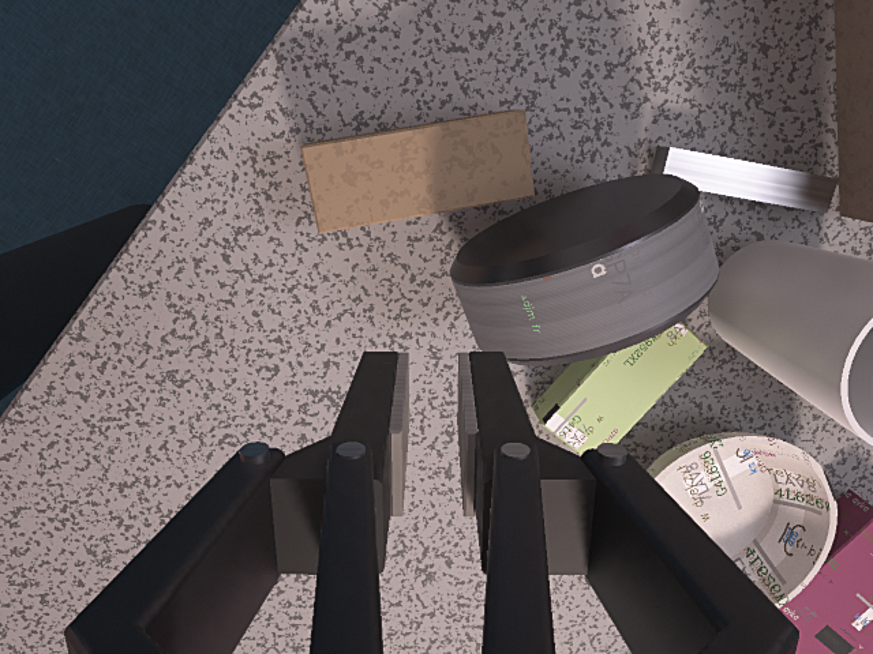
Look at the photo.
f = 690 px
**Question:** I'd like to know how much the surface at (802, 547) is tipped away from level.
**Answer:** Approximately 68°

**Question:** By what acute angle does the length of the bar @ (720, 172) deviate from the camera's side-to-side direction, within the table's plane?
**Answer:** Approximately 10°

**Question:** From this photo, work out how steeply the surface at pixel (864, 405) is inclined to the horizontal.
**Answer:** Approximately 88°

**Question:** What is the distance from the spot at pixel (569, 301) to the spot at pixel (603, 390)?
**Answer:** Approximately 90 millimeters

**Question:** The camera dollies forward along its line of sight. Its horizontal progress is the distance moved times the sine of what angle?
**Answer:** Approximately 18°

